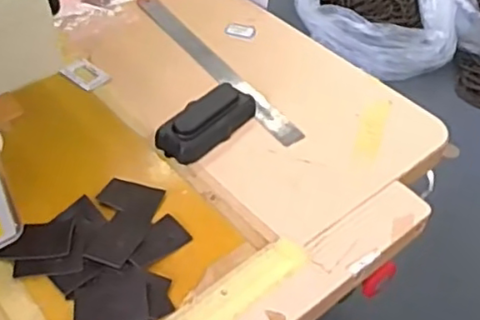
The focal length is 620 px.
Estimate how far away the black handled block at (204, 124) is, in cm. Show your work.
Edge pixels: (164, 156), (247, 94)
Actual size ≈ 10.3 cm
Apparent size = √((247 - 164)² + (156 - 94)²) = 104 px
Distance = focal length × actual size / apparent size = 620 × 10.3 / 104 = 61.4 cm
